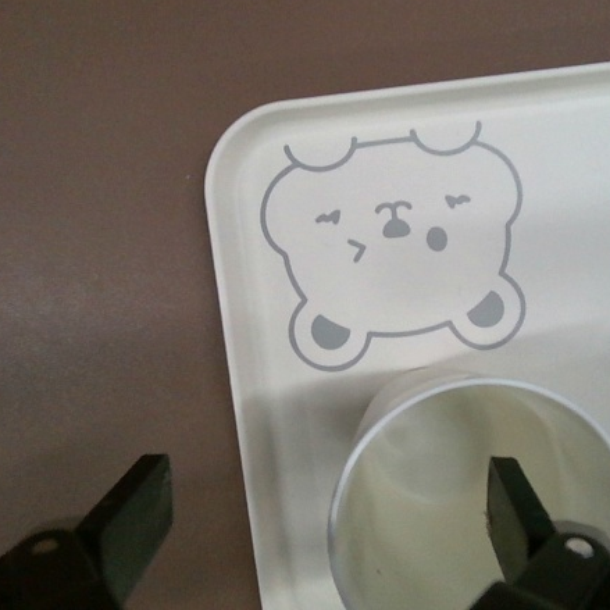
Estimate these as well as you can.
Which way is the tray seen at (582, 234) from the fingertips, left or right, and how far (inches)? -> Approximately 3.9 in to the right.
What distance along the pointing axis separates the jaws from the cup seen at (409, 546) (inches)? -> Close to 1.1 in.
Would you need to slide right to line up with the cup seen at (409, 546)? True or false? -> true
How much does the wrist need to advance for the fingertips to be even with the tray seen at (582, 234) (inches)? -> About 2.3 in.
